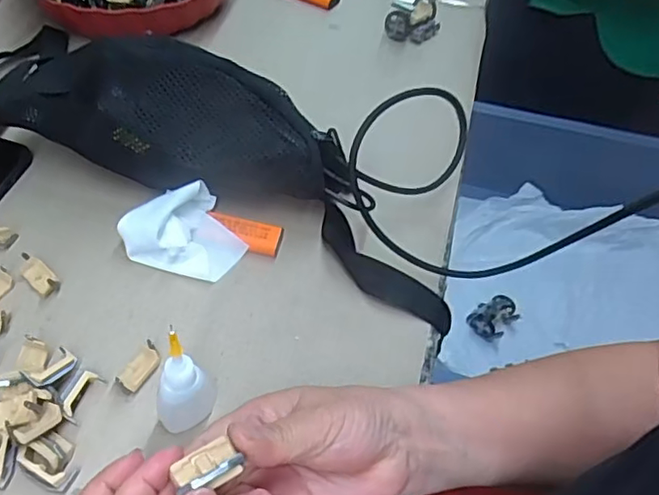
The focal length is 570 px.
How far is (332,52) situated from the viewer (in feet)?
2.127

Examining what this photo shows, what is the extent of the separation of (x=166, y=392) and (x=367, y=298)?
0.170m

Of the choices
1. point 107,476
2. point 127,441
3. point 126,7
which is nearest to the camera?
point 107,476

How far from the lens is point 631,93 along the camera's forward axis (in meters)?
0.889

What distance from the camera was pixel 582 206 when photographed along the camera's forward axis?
86.7cm

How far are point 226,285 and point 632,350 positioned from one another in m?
0.260

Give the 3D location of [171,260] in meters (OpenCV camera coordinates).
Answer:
(-0.117, 0.009, 0.402)

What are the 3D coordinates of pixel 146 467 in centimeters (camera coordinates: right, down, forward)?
(-7.8, 9.5, 22.7)

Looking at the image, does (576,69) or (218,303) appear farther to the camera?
(576,69)

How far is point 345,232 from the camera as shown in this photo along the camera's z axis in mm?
434

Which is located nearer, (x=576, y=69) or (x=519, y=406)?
(x=519, y=406)

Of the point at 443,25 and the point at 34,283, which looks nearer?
the point at 34,283

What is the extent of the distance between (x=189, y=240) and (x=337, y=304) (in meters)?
0.117

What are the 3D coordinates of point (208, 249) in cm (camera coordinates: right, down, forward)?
(-9.2, 0.2, 41.7)

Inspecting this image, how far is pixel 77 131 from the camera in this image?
0.408 metres

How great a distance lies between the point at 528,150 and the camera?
83.6cm

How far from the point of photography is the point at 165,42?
1.424 ft

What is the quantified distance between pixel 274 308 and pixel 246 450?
16.7cm

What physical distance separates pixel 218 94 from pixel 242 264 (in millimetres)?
125

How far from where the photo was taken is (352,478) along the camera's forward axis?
28.7cm

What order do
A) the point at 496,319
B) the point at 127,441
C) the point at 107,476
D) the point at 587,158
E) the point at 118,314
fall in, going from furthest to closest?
the point at 587,158, the point at 496,319, the point at 118,314, the point at 127,441, the point at 107,476

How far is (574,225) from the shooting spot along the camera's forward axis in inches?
33.14

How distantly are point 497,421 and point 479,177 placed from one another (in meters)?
0.567
